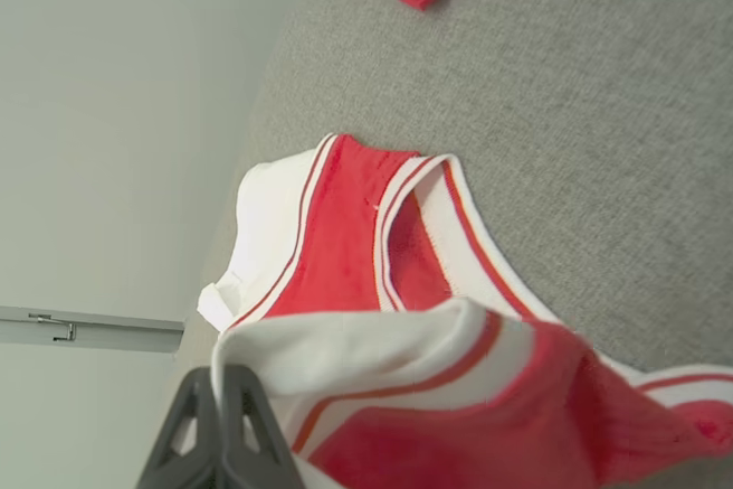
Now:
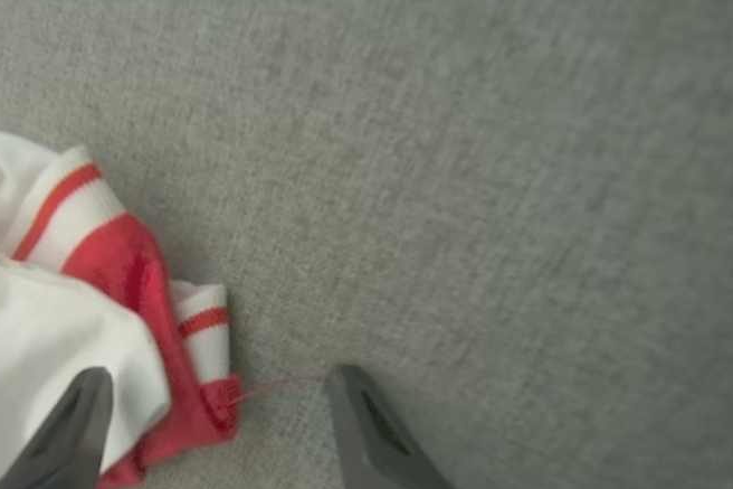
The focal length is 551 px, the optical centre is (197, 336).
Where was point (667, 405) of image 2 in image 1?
out of view
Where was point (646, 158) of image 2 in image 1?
out of view
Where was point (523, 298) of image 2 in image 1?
out of view
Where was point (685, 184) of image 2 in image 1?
out of view
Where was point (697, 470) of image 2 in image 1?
out of view
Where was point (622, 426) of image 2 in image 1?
out of view
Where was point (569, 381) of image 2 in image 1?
out of view
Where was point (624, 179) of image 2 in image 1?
out of view
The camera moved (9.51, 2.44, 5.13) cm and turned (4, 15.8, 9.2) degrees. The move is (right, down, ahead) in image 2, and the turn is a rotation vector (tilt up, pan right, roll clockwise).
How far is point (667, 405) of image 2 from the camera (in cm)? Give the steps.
In image 1: out of view, so can't triangulate
Depth by eye: about 6.7 cm
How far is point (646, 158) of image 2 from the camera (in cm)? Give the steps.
In image 1: out of view, so can't triangulate
Depth by eye: about 6.2 cm
